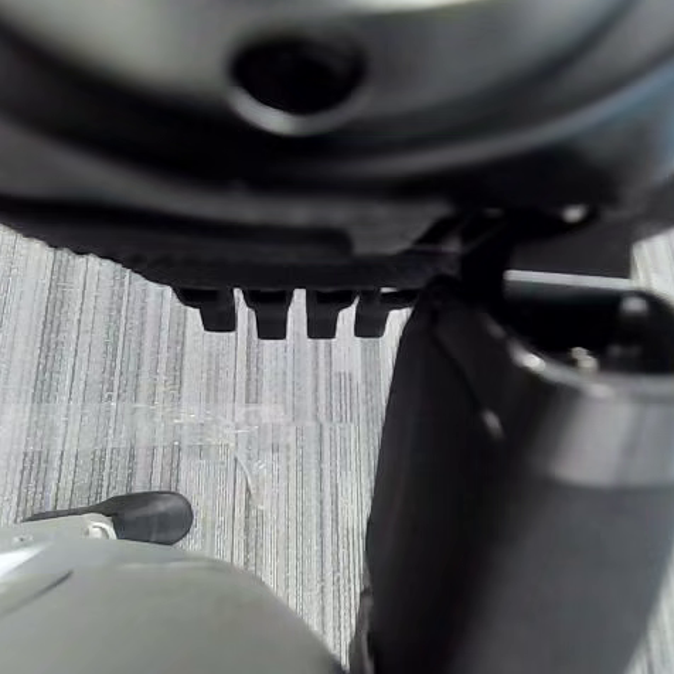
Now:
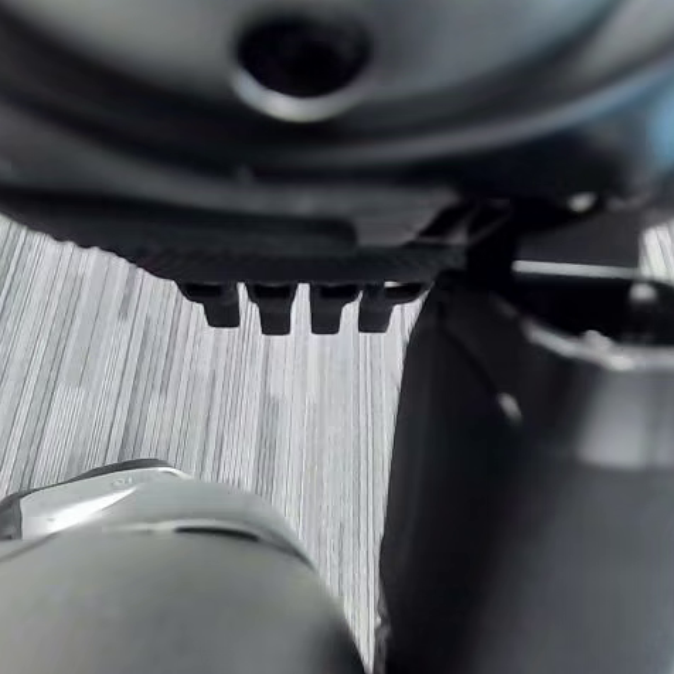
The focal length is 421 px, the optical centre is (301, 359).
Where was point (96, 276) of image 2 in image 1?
hidden
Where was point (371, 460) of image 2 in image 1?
hidden
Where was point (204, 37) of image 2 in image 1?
moved
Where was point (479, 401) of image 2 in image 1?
on the gripper
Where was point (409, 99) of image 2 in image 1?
moved
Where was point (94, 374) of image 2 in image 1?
hidden
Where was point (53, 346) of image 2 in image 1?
hidden
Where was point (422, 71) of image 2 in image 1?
moved
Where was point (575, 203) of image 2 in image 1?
moved
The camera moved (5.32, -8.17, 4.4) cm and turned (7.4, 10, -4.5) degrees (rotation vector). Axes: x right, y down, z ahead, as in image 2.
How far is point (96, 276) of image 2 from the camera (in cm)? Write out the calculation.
Match in image 1: hidden, so can't triangulate
Depth by eye ≈ 60.3 cm
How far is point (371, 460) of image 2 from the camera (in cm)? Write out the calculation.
Match in image 1: hidden, so can't triangulate
Depth by eye ≈ 72.5 cm
